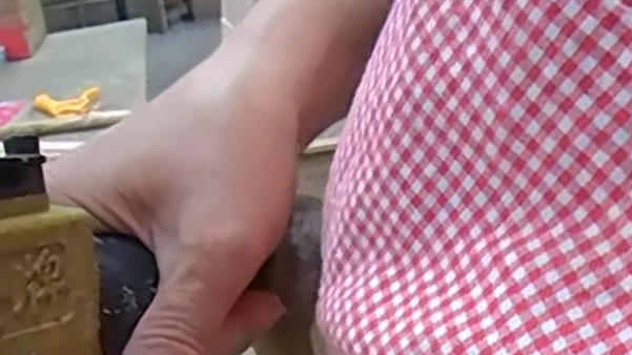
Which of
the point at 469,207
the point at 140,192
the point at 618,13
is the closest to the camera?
the point at 618,13

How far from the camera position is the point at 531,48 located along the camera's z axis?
0.147 meters

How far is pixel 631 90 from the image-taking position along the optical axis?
0.136m

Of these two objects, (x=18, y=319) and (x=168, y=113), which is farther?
(x=168, y=113)

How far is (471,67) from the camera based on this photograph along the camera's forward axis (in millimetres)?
157

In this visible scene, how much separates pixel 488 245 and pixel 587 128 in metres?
0.028

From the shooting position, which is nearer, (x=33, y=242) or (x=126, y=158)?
(x=33, y=242)

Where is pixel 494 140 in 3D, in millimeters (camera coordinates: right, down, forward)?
(32, -6, 154)

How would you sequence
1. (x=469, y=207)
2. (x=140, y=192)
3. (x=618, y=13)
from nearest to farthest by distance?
(x=618, y=13)
(x=469, y=207)
(x=140, y=192)

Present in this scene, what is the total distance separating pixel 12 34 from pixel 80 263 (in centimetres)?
150.8

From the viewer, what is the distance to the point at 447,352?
0.147m

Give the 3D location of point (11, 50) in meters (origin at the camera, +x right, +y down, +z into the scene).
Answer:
(-0.608, -0.252, 1.548)

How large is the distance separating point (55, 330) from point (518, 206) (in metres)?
0.101

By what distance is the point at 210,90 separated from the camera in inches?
9.33

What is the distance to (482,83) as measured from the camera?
0.508ft

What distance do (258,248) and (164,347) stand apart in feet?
0.127

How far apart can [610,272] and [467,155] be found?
0.038 m

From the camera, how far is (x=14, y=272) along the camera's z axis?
0.530 feet

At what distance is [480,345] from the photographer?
14.2cm

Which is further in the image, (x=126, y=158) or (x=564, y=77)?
(x=126, y=158)

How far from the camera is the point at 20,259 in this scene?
16.3cm

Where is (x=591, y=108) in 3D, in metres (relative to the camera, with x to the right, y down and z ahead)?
(0.044, -0.011, 0.140)
